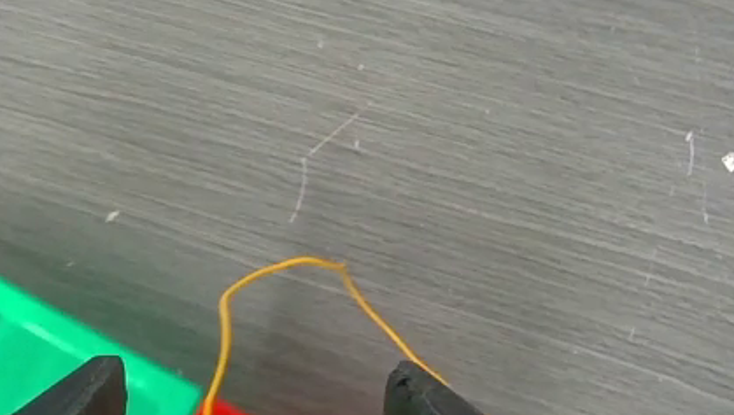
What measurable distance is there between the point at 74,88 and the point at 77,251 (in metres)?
0.077

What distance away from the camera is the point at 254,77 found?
13.46 inches

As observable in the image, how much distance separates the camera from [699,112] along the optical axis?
1.117 feet

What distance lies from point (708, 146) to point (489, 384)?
0.441ft

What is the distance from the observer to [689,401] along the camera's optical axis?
1.019ft

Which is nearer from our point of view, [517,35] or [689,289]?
[689,289]

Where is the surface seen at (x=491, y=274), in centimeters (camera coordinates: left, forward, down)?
(-5.0, 32.2, 2.8)

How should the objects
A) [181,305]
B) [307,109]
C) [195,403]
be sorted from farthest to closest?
[307,109] → [181,305] → [195,403]

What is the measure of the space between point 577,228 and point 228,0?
18.3cm

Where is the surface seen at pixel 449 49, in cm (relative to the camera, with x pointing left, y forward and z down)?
(-3.4, 34.6, -6.8)

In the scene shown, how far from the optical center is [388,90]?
13.44 inches

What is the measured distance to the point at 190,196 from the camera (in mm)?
328

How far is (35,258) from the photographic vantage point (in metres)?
0.320

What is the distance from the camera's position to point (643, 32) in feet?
1.146

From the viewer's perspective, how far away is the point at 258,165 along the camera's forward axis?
0.332 meters

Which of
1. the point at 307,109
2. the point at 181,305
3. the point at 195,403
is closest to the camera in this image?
the point at 195,403

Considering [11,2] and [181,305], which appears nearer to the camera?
[181,305]

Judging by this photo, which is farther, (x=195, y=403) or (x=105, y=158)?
(x=105, y=158)

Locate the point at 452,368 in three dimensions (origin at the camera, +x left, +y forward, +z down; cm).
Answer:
(-3.4, 31.2, 6.6)

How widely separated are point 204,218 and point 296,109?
63 mm

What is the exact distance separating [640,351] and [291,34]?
199 millimetres

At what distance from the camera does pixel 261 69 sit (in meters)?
0.343

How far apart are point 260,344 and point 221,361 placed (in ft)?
0.058
